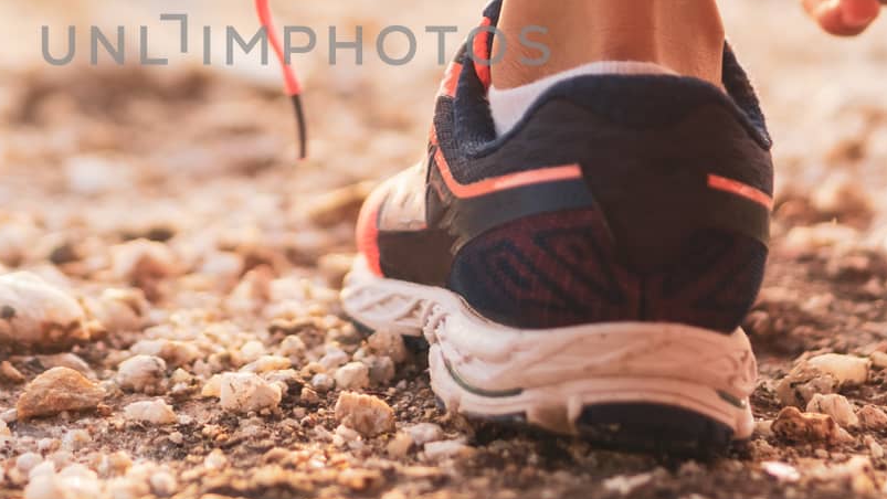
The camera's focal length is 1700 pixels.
Give your best guess for how wide the running shoe @ x=582, y=255 is. (in meters) Roughly is fine. Tell me briefly.
The real width of the running shoe @ x=582, y=255 is roughly 0.09 m.
What distance is the running shoe @ x=582, y=255 from the camera at in meters? Roughly is fine. Tell me briefly.
The distance from the camera to the running shoe @ x=582, y=255 is 0.38 m.
Range to the shoe sole @ x=571, y=369 in meters? Roughly is fine. Tell me briefly.
The shoe sole @ x=571, y=369 is at a depth of 0.38 m.
